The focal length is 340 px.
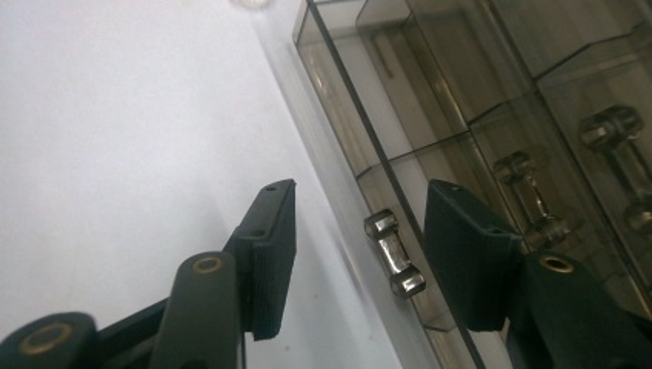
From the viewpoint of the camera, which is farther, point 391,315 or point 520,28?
point 391,315

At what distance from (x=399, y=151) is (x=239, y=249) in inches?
4.60

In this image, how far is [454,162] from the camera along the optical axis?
5.87 inches

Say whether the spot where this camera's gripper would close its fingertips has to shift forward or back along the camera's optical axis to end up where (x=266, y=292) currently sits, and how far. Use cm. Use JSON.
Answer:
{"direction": "back", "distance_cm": 4.0}

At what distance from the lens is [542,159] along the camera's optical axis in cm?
11.4

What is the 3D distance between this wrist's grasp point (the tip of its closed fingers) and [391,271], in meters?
0.040

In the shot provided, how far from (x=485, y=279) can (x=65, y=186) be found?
0.459 ft

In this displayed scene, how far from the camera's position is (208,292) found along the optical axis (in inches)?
2.41

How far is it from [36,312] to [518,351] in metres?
0.141

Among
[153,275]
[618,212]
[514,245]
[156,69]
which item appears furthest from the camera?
[156,69]

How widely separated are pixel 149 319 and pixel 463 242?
0.067 metres

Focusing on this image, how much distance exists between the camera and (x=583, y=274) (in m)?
0.061

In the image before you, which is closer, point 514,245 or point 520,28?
point 514,245

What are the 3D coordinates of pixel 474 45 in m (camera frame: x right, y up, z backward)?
(0.056, 0.052, -0.125)

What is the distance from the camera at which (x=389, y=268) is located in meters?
0.136

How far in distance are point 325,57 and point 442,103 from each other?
6.4 cm

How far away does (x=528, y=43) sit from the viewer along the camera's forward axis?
4.22 inches

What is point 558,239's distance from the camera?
0.115 meters

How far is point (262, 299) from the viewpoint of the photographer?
0.072 m

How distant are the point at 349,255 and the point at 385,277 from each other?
0.063ft

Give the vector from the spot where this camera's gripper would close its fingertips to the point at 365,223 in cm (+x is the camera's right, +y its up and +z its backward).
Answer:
(0.8, -1.0, -2.6)

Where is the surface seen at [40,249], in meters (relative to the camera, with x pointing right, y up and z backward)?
(-0.098, -0.023, -0.114)

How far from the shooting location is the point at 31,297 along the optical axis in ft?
0.362

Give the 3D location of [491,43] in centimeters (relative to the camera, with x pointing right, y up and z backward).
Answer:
(5.9, 5.0, -11.9)

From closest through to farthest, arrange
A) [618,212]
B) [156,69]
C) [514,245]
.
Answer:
[514,245], [618,212], [156,69]

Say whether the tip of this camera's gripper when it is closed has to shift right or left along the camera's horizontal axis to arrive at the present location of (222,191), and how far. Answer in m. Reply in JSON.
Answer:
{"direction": "left", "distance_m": 0.052}

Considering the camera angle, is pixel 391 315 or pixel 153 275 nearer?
pixel 153 275
